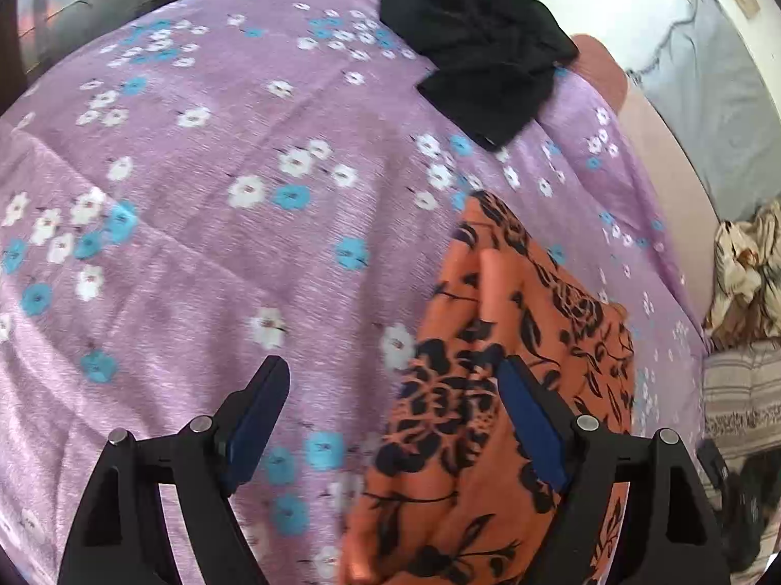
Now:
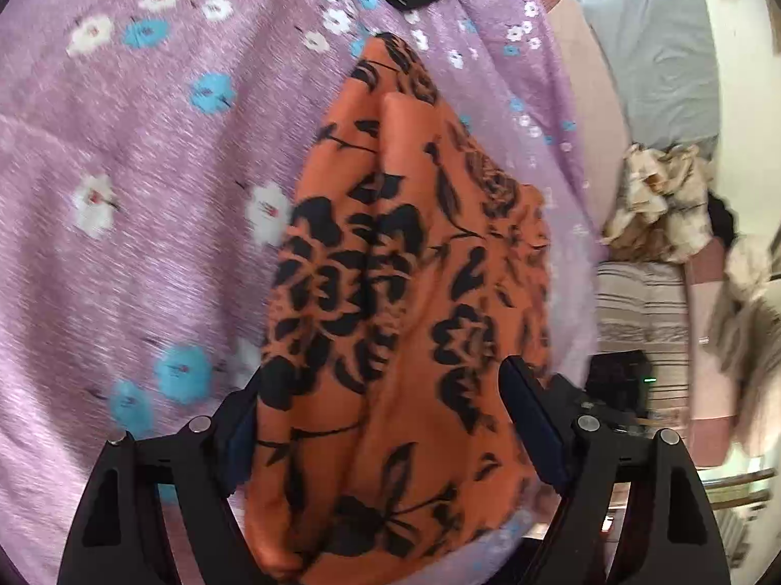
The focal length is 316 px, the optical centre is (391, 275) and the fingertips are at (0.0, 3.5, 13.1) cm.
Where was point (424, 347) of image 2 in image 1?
[509, 444]
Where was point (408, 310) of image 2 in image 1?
[495, 417]
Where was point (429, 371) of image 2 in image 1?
[512, 461]
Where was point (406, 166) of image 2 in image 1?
[497, 313]
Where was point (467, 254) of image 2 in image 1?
[543, 376]
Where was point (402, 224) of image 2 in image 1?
[491, 359]
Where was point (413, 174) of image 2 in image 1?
[501, 320]
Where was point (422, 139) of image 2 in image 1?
[509, 288]
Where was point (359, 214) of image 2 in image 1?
[464, 351]
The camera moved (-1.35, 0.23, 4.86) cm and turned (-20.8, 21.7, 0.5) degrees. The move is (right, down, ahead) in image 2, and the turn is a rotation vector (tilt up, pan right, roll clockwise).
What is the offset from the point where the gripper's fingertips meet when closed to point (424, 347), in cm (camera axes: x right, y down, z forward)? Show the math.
Same point in image 1: (509, 444)
Lens distortion: too large to triangulate
Depth by eye ≈ 11.8 cm
Right of the camera = (x - centre x) * depth / focal length = (424 - 391) * 11.8 / 316 = 1.2 cm
Down from the camera = (y - centre y) * depth / focal length = (347 - 275) * 11.8 / 316 = 2.7 cm
Offset = (right, down, depth) - fingertips = (1.2, 2.7, 11.8) - (0.0, 3.5, 13.1) = (1.2, -0.8, -1.3) cm
Would the fingertips close on that exact spot? maybe
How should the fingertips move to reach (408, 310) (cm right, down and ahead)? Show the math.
Same point in image 1: (495, 417)
Lens distortion: too large to triangulate
Depth by eye ≈ 11.7 cm
Right of the camera = (x - centre x) * depth / focal length = (408 - 391) * 11.7 / 316 = 0.6 cm
Down from the camera = (y - centre y) * depth / focal length = (310 - 275) * 11.7 / 316 = 1.3 cm
Offset = (right, down, depth) - fingertips = (0.6, 1.3, 11.7) - (0.0, 3.5, 13.1) = (0.6, -2.2, -1.4) cm
Would the fingertips close on that exact spot? no
